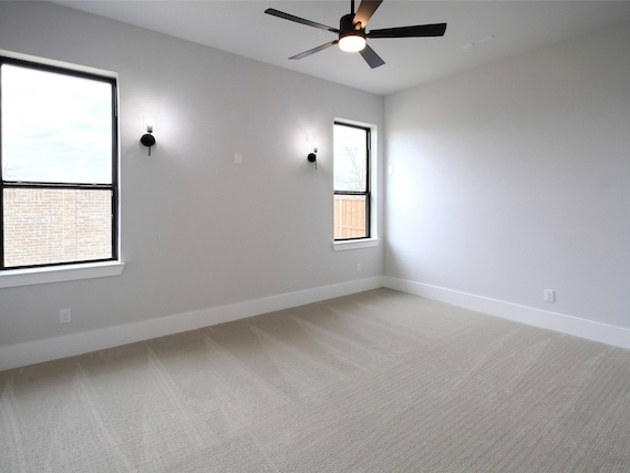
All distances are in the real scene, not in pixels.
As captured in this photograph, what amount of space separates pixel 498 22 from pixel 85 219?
14.0 feet

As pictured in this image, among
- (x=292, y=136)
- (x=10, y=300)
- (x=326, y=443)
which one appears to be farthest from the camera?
(x=292, y=136)

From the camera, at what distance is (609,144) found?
3.47 m

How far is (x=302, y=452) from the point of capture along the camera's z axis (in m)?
1.96

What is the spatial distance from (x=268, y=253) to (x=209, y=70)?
85.0 inches

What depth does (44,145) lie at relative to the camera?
3084 millimetres

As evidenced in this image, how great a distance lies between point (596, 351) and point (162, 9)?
16.3 ft

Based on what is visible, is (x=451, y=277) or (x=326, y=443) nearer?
(x=326, y=443)

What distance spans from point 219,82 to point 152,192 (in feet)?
4.72

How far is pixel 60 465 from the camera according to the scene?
1843 millimetres

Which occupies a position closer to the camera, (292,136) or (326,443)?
(326,443)

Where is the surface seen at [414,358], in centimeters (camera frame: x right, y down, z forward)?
(87, 107, 314)

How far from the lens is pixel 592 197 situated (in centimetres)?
359

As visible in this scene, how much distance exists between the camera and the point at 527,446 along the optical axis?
201 centimetres

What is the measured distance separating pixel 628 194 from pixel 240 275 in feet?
13.1

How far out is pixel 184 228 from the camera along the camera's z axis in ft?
12.3

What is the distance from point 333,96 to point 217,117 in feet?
6.00

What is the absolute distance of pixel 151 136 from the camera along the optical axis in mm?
3456

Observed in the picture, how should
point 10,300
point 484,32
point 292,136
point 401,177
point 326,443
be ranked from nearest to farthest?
point 326,443
point 10,300
point 484,32
point 292,136
point 401,177

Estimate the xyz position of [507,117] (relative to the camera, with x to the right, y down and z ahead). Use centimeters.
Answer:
(226, -139, 421)

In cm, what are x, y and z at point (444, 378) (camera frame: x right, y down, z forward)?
(101, 111, 279)

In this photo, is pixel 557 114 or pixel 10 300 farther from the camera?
pixel 557 114

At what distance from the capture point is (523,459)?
1.91m
